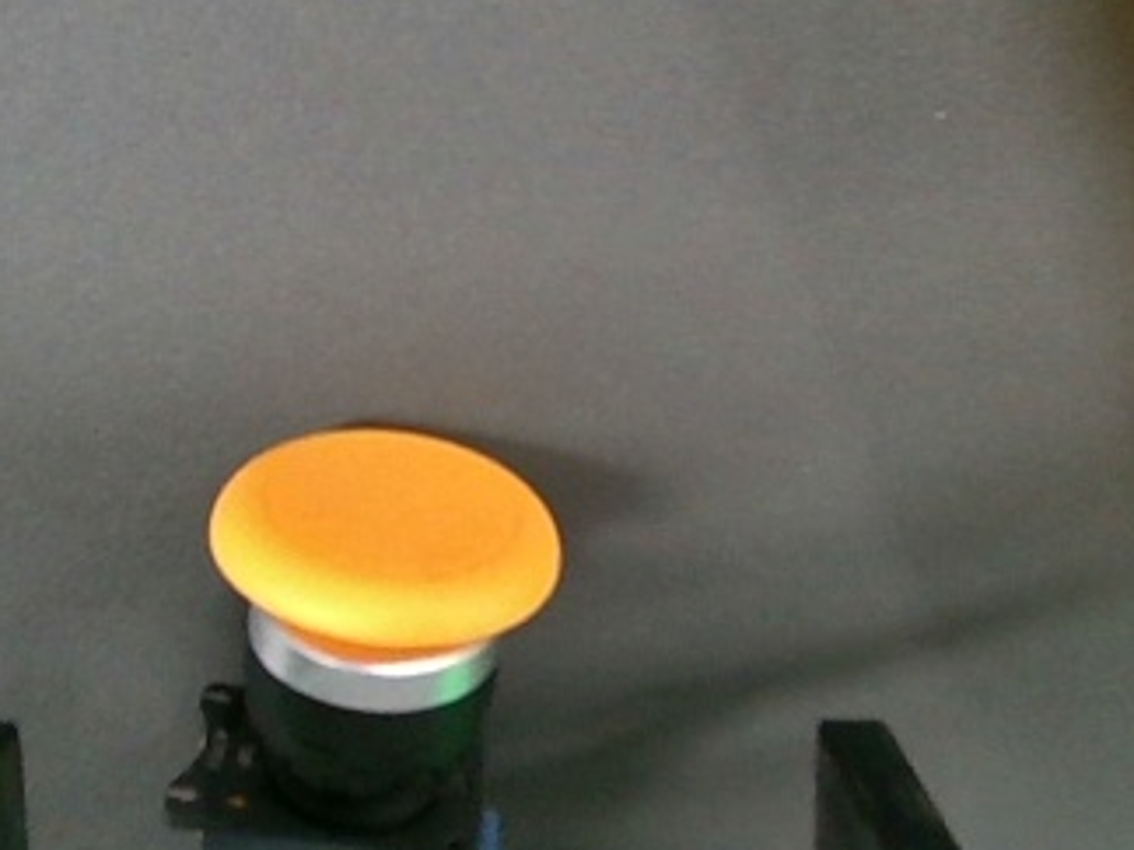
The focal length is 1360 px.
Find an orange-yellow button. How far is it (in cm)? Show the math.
Position in the image: (390, 540)
Edge pixels: (211, 540), (558, 540)
Size in the image = 558 - 211 = 347 px
True size ≈ 3.9 cm
Distance = focal length * true size / size in the image = 1360 * 3.9 / 347 = 15.3 cm
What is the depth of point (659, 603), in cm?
17.8
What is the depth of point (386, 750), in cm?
15.1
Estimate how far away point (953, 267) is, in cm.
16.3
